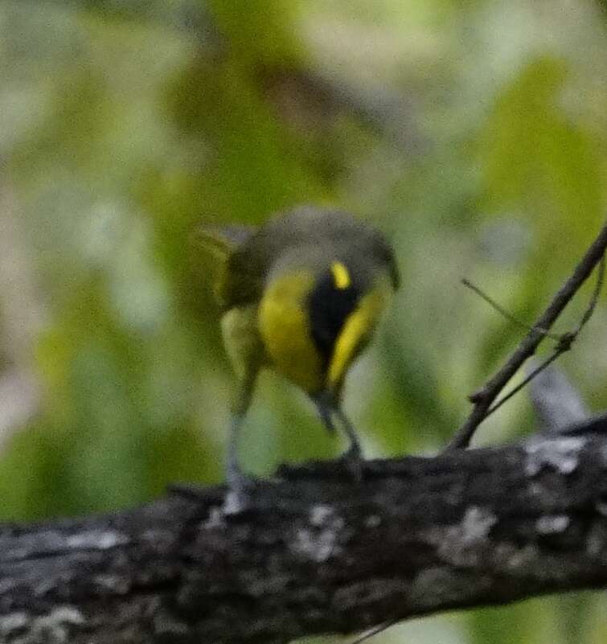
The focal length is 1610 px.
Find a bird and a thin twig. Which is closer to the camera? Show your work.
Bird: at (300, 306), depth ≈ 45.1 cm
Thin twig: at (504, 310), depth ≈ 54.5 cm
Comparison: 45.1 < 54.5
Answer: bird
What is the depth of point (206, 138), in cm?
54.0
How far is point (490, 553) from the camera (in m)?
0.426
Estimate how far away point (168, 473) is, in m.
0.539
